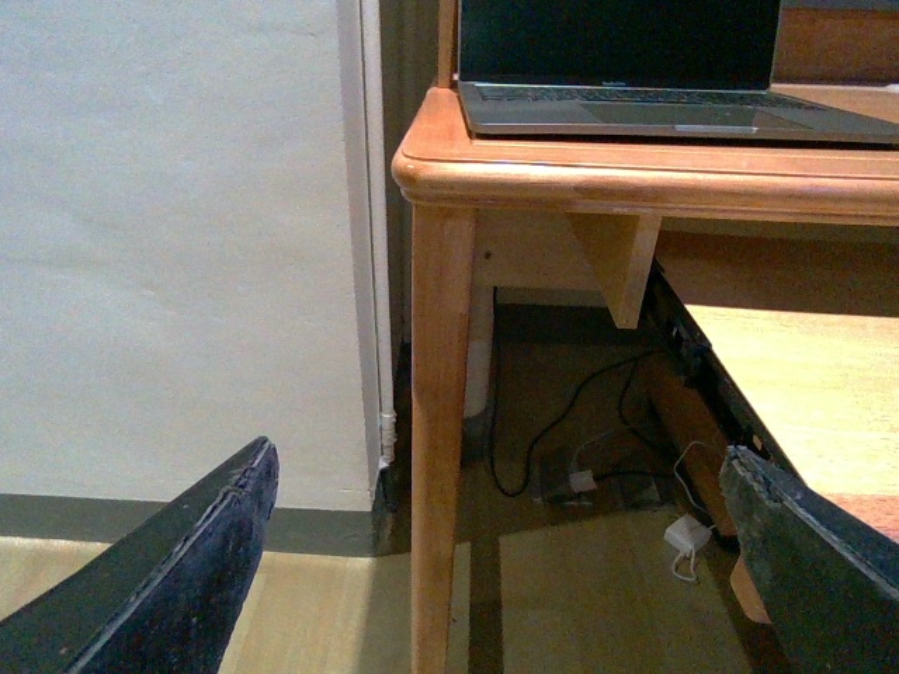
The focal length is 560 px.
the desk leg near 438,421 fingertip range (millimeters): 319
